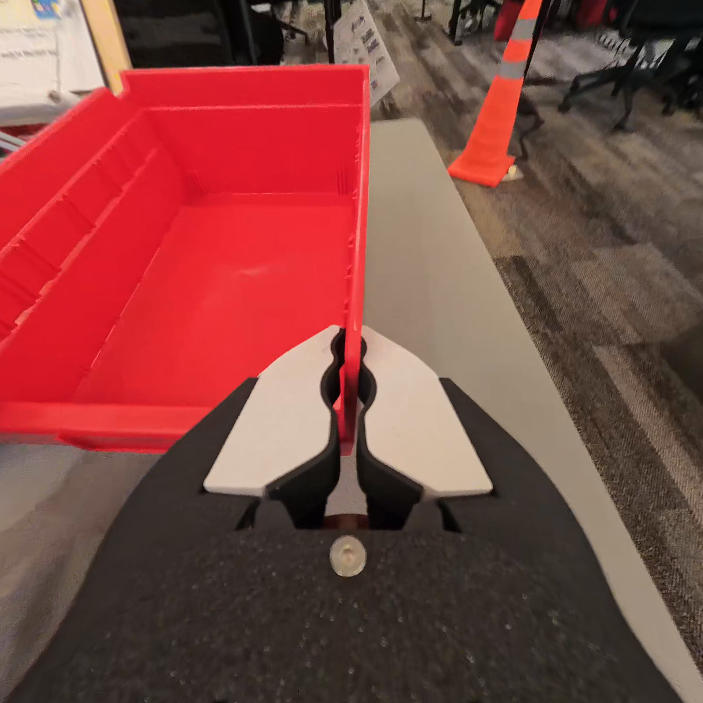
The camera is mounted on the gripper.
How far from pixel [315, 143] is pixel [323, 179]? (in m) 0.033 m
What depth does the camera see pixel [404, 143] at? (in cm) 49.6 cm
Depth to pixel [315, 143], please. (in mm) 285 mm
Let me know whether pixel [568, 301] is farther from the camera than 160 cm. no
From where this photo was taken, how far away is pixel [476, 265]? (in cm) 32.7 cm
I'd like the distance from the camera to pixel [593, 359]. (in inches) 40.0 in
